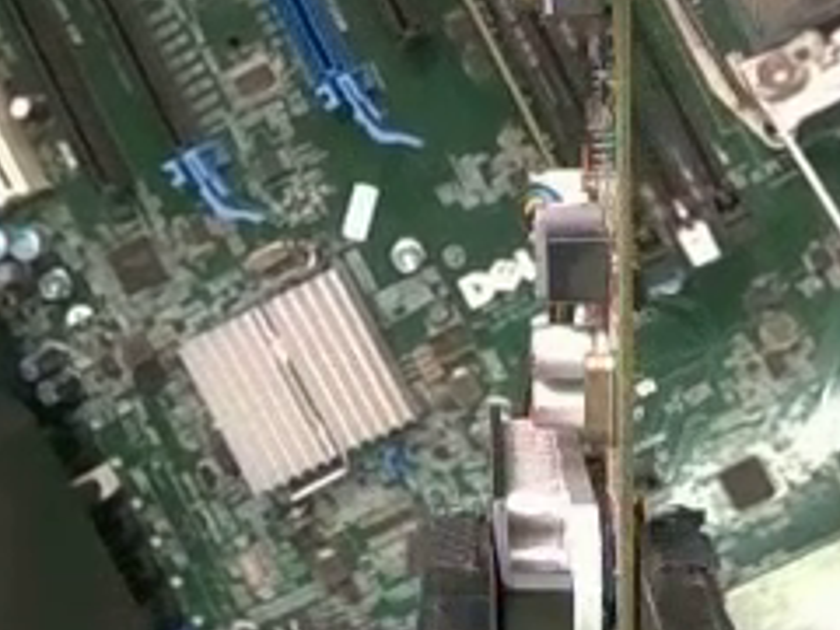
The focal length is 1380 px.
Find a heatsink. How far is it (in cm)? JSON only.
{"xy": [295, 379], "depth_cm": 33.4}
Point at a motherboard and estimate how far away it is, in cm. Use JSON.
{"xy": [173, 12], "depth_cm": 33.8}
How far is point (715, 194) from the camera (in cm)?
32.0
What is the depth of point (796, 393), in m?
0.333
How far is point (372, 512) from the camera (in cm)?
34.2
